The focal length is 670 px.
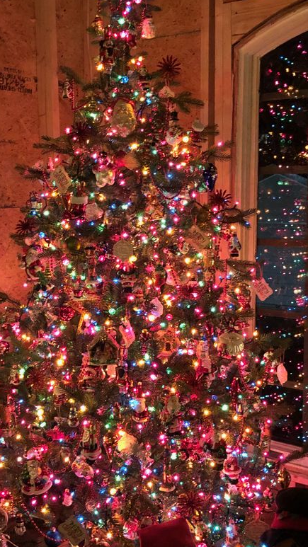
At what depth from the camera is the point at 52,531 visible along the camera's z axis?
3239 millimetres

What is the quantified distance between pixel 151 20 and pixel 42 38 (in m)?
1.49

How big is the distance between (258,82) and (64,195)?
174 centimetres

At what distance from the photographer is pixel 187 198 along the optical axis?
3210 mm

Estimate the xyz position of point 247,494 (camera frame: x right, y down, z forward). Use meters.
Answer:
(0.46, 1.10, 3.33)

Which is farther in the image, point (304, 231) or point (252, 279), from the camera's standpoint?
point (304, 231)

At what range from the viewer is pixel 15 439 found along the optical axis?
10.8ft

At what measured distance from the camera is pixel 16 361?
3261 millimetres

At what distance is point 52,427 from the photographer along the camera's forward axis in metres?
3.24

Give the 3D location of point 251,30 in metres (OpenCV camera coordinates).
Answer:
(0.58, -1.47, 4.12)

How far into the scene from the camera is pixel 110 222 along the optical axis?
122 inches

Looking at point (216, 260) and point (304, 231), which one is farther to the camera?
point (304, 231)

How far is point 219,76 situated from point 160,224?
5.11ft

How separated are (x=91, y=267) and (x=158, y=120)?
2.48 ft

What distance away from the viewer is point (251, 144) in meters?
4.28

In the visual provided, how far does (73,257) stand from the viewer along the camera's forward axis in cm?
313

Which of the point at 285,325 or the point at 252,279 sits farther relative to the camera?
the point at 285,325

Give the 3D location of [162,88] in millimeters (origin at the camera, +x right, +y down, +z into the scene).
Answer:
(39, -873, 3186)

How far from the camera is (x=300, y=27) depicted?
4.05 m

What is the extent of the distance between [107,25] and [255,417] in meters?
2.03

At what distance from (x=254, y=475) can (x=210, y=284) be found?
0.98 metres
